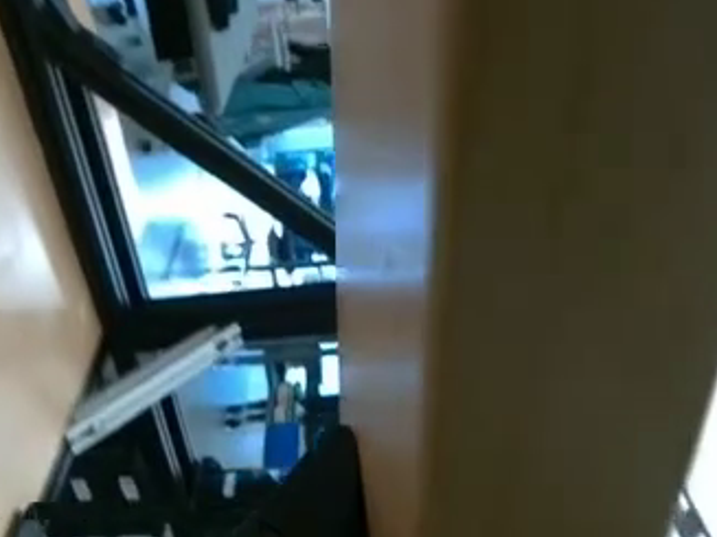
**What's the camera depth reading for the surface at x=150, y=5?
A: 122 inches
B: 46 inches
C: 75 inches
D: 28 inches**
D

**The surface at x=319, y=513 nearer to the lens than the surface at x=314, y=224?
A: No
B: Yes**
B

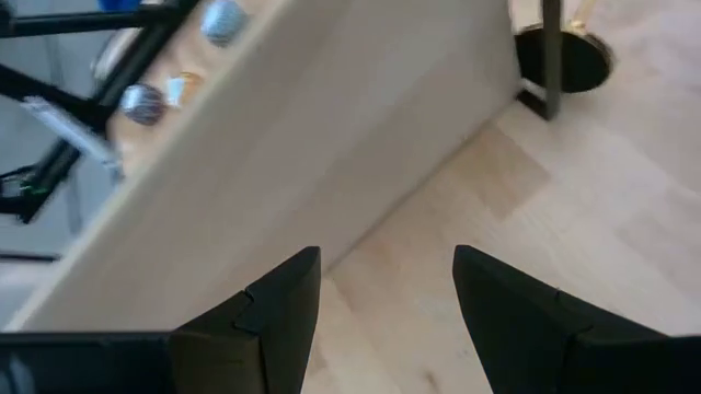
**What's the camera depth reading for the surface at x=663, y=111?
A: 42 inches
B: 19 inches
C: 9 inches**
C

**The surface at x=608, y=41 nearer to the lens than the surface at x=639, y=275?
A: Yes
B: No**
B

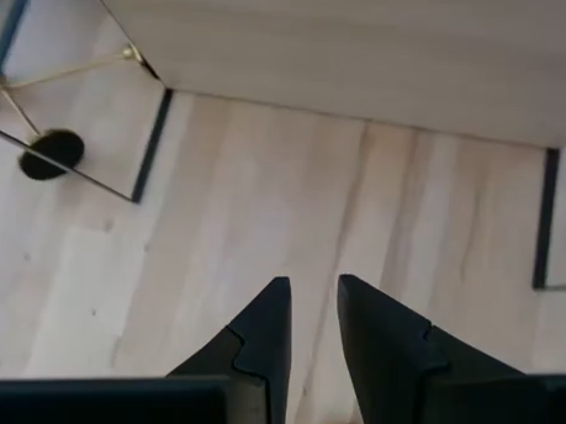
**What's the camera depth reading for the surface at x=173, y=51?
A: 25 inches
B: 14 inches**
B

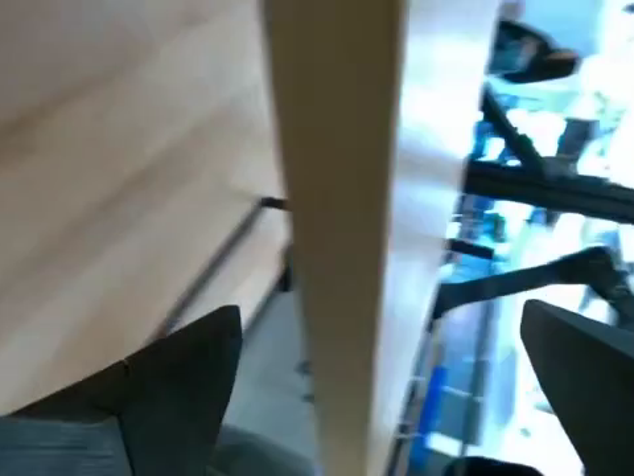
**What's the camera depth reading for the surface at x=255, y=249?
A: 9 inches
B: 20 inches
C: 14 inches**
C

